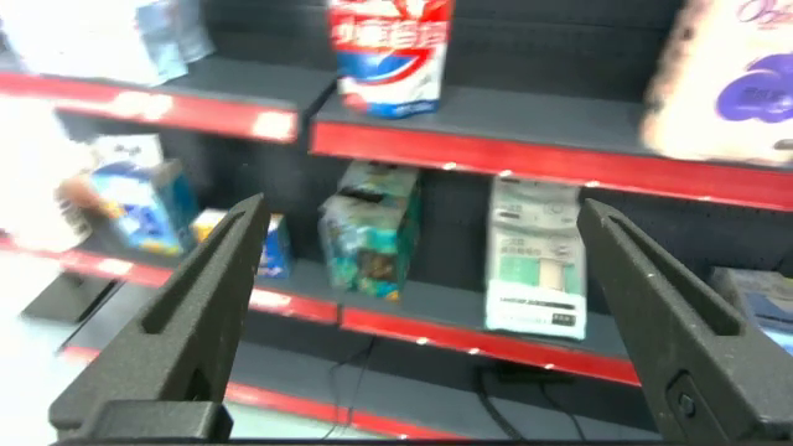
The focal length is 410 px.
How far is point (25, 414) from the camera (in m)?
1.044
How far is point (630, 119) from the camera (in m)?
0.520
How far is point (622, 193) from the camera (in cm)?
82.6
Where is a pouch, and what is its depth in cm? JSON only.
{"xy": [390, 50], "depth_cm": 48.2}
